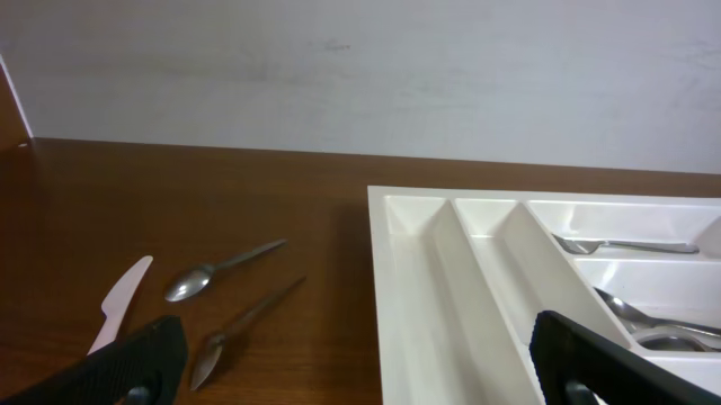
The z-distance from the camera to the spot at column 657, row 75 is 22 inches.
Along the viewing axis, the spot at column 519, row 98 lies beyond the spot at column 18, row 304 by 10 inches.
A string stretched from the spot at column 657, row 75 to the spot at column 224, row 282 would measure 26 inches.
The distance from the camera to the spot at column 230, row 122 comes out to 23 inches.
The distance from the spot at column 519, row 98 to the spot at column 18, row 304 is 26 inches.
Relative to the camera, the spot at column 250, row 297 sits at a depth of 13 inches.
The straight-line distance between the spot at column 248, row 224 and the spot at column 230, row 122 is 9 inches.
